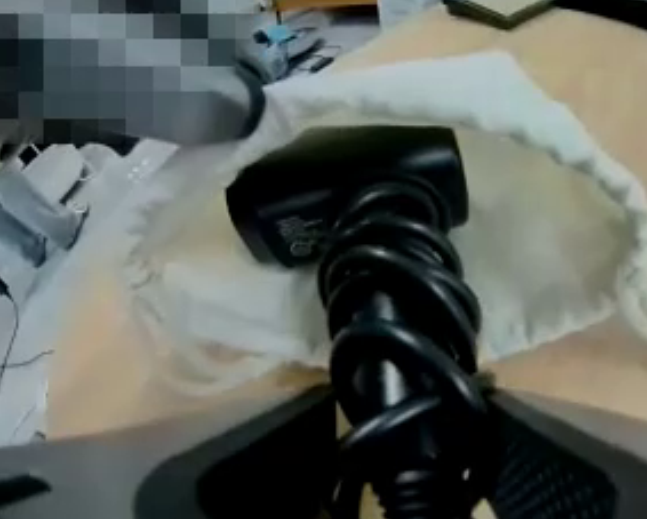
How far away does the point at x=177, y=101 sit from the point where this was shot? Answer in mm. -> 91 millimeters
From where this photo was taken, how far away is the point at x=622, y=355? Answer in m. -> 0.111 meters
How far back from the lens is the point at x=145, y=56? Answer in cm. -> 8.3 centimeters
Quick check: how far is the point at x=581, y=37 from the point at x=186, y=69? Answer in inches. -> 16.1 inches
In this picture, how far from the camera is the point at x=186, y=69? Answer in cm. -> 8.7 centimeters
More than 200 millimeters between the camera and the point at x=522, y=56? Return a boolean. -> true
